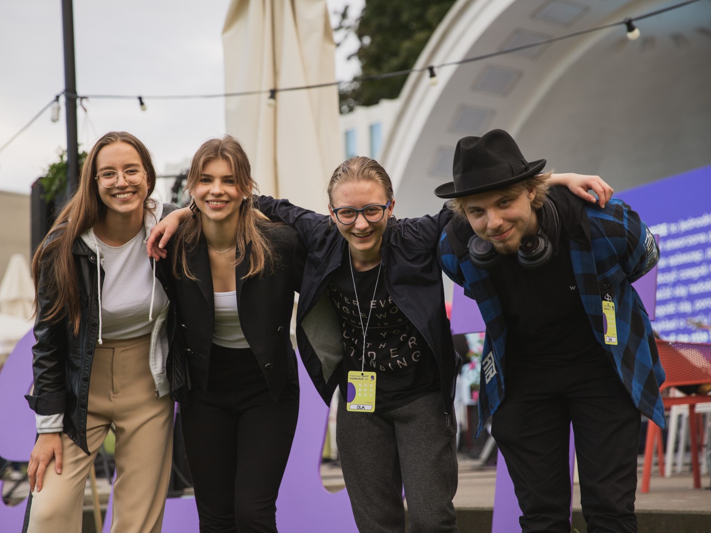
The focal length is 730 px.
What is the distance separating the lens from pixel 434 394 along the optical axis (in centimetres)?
289

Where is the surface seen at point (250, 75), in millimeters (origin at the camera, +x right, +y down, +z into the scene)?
(-827, -1507, 5727)

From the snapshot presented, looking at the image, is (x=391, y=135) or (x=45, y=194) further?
(x=391, y=135)

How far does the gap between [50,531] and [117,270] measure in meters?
1.09

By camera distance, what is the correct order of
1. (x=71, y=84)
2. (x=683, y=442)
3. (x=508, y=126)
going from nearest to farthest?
(x=71, y=84)
(x=683, y=442)
(x=508, y=126)

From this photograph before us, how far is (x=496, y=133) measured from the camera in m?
2.66

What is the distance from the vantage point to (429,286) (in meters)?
2.88

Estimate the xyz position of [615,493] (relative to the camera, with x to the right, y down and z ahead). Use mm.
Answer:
(901, 789, 2547)

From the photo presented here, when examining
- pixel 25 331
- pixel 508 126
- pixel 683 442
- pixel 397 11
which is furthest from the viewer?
pixel 397 11

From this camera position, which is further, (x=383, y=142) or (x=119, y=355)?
(x=383, y=142)

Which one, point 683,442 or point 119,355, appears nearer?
point 119,355

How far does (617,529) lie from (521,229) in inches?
42.4

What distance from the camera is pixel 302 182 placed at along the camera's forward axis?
214 inches

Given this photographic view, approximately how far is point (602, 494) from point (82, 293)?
7.10ft

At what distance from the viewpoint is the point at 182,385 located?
3.07 m

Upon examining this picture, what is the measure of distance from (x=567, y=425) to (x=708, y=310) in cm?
669

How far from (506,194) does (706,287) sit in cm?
712

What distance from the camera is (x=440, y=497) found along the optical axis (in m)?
2.77

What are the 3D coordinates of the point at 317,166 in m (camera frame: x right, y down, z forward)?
(-0.29, -0.75, 5.48)

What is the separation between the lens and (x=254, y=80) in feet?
18.8

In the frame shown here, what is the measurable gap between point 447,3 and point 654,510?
17803 mm

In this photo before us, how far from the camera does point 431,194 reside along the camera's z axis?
12.0 m

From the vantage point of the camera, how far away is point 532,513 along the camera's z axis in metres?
2.70
